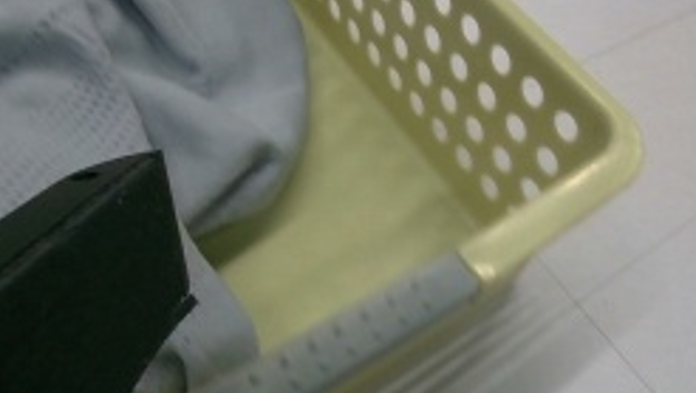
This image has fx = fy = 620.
How far does the cloth at 15,49 lie from the point of view of this shot in m? Roughly is fine. ~0.20 m
Where along the depth axis is the basket at 510,106, counting from the camera in m? Roughly is fine. ~0.19 m
Tell me the distance from the camera to the surface at 544,368. I need it in m. Roughly is fine. ~0.20 m
